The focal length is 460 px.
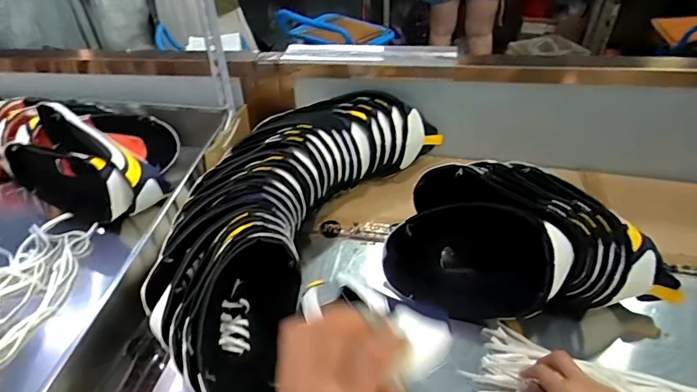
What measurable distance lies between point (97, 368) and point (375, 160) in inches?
20.41

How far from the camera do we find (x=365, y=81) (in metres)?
0.863

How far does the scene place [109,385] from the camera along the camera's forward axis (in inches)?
21.21

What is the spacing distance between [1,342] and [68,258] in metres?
0.162

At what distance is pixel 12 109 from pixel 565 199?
3.187 ft

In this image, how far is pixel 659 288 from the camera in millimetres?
581

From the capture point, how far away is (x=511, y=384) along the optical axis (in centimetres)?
52.9

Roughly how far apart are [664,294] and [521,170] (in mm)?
223

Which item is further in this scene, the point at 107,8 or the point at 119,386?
the point at 107,8

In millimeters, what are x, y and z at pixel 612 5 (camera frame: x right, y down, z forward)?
(1223, -882, 2357)

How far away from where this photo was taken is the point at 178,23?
224.2 centimetres

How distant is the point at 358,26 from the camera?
75.42 inches

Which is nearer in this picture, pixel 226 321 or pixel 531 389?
pixel 531 389

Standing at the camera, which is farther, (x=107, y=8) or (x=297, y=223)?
(x=107, y=8)

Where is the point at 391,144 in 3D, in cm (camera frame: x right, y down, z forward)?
(6.8, -8.4, 78.6)

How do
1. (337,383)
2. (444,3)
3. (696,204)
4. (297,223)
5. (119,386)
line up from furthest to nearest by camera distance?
(444,3) → (696,204) → (297,223) → (119,386) → (337,383)

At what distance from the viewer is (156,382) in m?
0.552

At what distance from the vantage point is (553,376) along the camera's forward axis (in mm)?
471

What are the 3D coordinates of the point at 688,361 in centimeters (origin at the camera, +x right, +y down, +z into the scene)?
(40.7, 20.3, 57.8)

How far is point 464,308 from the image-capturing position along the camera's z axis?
62.8 centimetres

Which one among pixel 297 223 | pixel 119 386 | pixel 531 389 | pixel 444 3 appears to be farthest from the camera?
pixel 444 3

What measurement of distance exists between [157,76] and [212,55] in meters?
0.326

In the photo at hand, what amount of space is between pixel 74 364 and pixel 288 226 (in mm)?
330
